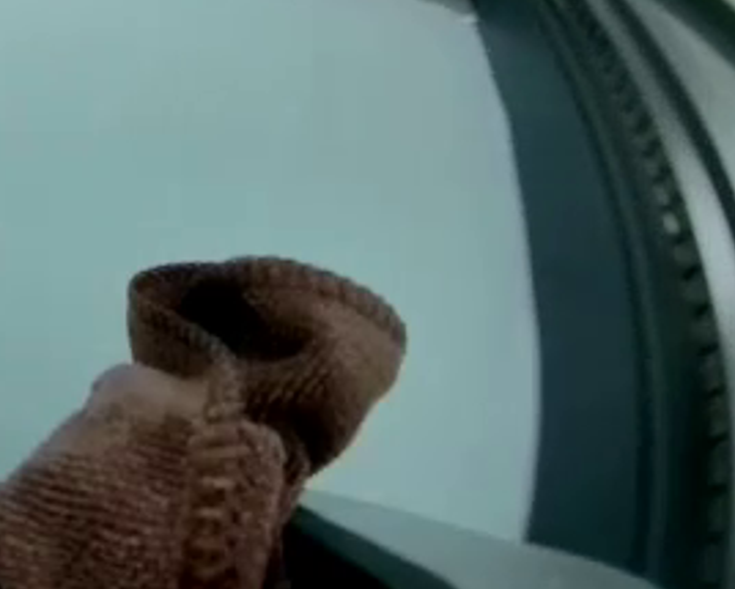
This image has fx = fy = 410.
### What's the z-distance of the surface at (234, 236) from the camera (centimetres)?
17.2

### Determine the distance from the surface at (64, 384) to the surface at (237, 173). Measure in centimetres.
12.3

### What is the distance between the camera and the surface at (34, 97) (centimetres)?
15.5

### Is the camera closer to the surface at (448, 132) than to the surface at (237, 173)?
No.

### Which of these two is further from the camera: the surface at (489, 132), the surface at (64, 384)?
surface at (489, 132)

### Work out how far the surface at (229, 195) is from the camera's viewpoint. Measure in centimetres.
17.9

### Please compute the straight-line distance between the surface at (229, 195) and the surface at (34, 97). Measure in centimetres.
12.5

